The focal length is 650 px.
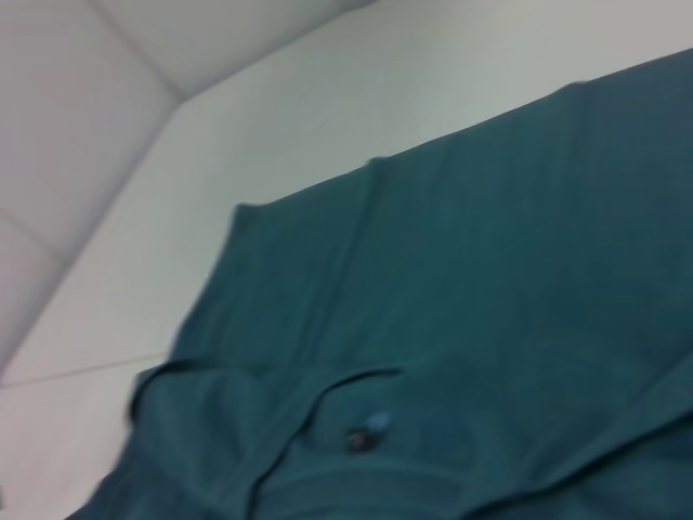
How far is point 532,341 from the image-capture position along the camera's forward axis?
36.3cm

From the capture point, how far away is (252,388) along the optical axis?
488 mm

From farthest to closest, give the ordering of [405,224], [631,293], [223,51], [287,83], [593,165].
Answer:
[223,51], [287,83], [405,224], [593,165], [631,293]

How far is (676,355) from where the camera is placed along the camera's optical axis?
0.308 m

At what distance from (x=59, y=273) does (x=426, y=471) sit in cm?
76.4

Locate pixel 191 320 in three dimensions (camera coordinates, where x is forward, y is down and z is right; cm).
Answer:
(60.6, 5.3, -14.9)

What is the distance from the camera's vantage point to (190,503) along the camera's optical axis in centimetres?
44.6

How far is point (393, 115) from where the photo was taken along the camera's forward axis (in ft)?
2.133

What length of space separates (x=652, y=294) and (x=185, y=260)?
509 mm

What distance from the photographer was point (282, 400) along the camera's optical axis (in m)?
0.460

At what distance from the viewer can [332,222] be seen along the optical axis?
0.578 metres

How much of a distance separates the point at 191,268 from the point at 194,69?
0.542 m

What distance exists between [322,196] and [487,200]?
7.88 inches

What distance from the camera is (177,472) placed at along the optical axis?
475 millimetres

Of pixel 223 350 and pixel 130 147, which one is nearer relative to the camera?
pixel 223 350

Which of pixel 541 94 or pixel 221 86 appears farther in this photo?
pixel 221 86

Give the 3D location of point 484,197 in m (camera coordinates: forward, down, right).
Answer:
(0.475, -0.047, 0.095)

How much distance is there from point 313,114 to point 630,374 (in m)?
0.547

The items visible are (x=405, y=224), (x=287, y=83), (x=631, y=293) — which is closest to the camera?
(x=631, y=293)

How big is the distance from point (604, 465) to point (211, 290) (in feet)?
1.360

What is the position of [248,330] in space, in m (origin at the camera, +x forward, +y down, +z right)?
(0.545, 0.056, -0.086)

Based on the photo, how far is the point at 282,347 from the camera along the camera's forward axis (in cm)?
50.2

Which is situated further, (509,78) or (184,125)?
(184,125)
